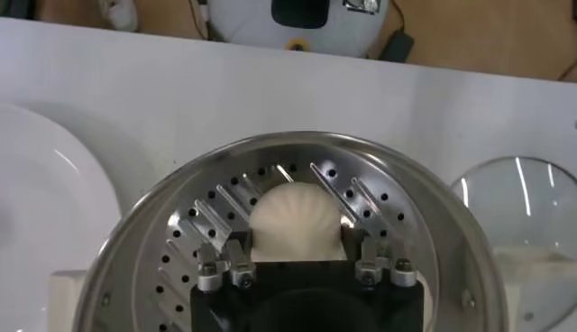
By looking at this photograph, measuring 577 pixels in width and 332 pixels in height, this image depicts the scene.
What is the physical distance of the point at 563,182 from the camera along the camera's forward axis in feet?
1.48

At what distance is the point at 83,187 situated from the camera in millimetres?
371

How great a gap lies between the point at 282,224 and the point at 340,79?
25.2 cm

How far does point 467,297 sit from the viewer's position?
246mm

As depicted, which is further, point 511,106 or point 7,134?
point 511,106

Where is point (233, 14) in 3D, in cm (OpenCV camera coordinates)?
(-16.5, -45.4, 85.8)

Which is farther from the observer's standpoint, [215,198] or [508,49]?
[508,49]

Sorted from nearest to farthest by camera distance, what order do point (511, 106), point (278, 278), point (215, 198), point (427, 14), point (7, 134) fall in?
point (278, 278)
point (215, 198)
point (7, 134)
point (511, 106)
point (427, 14)

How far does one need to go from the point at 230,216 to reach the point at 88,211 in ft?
0.77

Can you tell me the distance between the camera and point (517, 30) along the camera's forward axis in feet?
3.69

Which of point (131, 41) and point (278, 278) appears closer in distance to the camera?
point (278, 278)

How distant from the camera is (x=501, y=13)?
1115mm

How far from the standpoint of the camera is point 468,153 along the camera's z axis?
1.416ft

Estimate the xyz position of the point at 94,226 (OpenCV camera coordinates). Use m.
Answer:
(-0.252, 0.071, 0.378)

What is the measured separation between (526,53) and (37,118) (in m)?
1.50

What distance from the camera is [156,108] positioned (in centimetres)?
38.3

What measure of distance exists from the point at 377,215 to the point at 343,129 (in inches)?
6.70

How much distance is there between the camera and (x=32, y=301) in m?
0.39

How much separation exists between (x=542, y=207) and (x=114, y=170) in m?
0.62

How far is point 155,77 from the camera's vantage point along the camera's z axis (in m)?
0.38

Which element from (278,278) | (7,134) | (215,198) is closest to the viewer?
(278,278)

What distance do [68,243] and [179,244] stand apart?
0.759 feet

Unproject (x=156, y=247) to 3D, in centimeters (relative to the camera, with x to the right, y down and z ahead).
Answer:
(-11.5, 6.5, 25.4)
